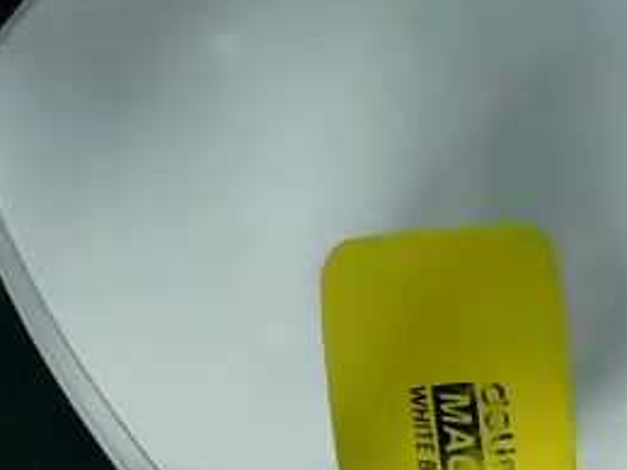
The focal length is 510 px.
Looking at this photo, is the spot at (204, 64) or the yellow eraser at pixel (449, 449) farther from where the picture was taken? The spot at (204, 64)
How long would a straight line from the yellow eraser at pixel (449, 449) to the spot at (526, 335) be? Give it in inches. Approx. 1.0 inches
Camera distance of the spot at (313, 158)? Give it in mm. Approx. 184 millimetres
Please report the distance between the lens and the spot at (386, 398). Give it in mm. Approx. 92 millimetres
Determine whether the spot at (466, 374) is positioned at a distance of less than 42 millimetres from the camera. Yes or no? No
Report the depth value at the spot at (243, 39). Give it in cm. Approx. 20.3 centimetres
